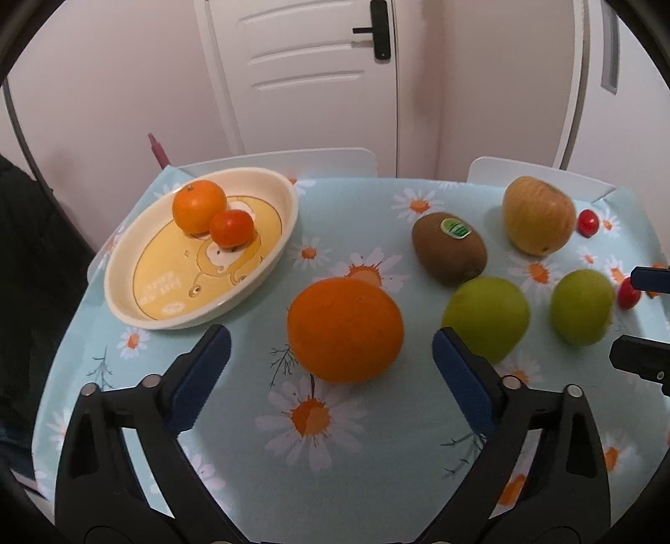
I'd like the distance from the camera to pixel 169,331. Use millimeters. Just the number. 167
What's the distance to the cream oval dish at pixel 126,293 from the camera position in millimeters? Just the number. 176
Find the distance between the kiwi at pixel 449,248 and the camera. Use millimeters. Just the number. 154
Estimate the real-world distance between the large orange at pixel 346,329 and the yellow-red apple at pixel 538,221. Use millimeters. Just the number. 165
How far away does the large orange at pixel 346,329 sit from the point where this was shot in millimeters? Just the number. 110
